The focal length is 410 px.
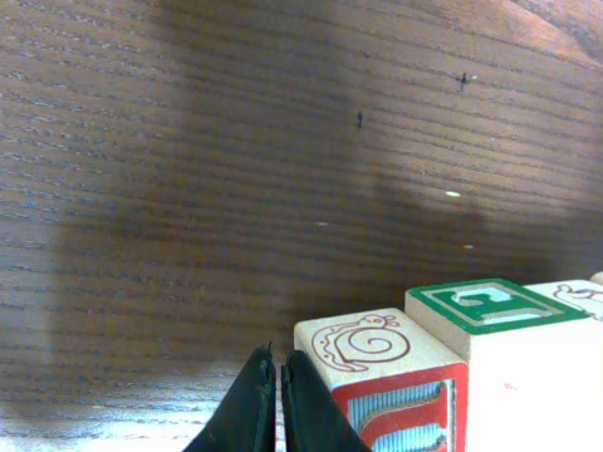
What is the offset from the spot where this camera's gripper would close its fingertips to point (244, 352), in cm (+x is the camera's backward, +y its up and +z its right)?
(-1.4, 0.0, -1.0)

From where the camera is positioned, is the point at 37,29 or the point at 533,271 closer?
the point at 37,29

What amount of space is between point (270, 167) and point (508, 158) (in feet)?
0.26

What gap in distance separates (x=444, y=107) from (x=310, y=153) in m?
0.05

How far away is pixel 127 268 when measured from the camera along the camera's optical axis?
0.324 ft

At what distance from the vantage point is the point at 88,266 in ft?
0.32

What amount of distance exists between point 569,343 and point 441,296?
28 mm

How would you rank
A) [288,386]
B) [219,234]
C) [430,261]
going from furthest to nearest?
[430,261]
[219,234]
[288,386]

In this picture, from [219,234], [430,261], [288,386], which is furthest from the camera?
[430,261]

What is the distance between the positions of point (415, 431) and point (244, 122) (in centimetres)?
8.2

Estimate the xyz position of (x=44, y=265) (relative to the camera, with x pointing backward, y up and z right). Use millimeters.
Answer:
(-93, -9, -61)

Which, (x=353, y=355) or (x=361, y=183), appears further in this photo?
(x=361, y=183)

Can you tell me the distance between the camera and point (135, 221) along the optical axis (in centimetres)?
9.9

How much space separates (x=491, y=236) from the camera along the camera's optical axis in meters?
0.14

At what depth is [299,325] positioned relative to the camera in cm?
9.9

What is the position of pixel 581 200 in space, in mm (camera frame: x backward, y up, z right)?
(-147, 9, 98)

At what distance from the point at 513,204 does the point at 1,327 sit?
0.491 feet

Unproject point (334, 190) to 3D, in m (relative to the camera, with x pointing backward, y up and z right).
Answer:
(-0.116, 0.010, 0.009)

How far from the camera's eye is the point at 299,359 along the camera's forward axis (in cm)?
8.5

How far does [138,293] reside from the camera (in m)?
0.10

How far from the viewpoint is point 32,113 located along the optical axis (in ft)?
0.30

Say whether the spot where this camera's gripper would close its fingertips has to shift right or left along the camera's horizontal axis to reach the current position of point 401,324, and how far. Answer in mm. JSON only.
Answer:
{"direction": "right", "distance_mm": 30}

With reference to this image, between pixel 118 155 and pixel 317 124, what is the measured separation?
0.173 ft

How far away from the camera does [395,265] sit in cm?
12.3

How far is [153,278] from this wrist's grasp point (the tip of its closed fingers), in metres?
0.04

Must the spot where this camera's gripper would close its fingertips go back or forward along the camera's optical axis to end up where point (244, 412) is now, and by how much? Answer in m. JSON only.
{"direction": "back", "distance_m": 0.031}

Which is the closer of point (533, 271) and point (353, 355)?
point (353, 355)
